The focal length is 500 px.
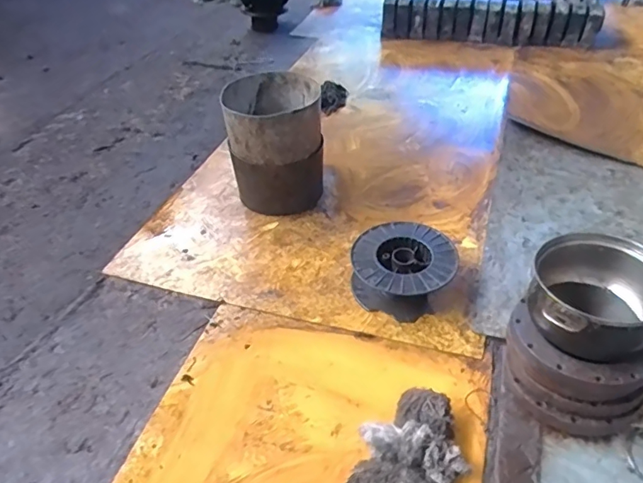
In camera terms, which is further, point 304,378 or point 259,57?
point 259,57

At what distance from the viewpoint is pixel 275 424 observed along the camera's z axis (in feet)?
3.270

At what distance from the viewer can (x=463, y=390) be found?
0.993 metres

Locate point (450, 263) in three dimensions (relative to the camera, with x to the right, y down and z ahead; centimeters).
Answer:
(29.7, 5.0, 113.6)

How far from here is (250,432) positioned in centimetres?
99.2

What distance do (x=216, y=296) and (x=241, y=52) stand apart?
1.818 metres

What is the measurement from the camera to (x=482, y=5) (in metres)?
2.342

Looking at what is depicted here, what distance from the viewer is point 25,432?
1.084m

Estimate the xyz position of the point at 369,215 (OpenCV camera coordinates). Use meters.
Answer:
(0.140, -0.073, 1.435)

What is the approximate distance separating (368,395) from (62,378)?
73.2 centimetres

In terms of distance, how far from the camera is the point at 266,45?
2.666 m

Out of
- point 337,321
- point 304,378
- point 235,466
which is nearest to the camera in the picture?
point 235,466

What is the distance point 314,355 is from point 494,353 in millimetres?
387

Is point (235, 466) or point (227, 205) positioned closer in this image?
point (235, 466)

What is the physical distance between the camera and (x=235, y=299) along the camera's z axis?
125.6 centimetres

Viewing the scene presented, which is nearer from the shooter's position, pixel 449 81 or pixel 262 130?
pixel 262 130

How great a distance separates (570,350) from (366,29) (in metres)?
2.179

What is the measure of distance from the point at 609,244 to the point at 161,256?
1.121 m

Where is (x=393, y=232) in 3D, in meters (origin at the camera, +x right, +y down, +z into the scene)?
(0.182, -0.022, 1.245)

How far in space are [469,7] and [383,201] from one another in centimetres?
137.3

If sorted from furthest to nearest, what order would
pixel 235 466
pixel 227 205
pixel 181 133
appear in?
pixel 181 133
pixel 227 205
pixel 235 466

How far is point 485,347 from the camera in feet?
3.483

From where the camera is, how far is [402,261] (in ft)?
3.873
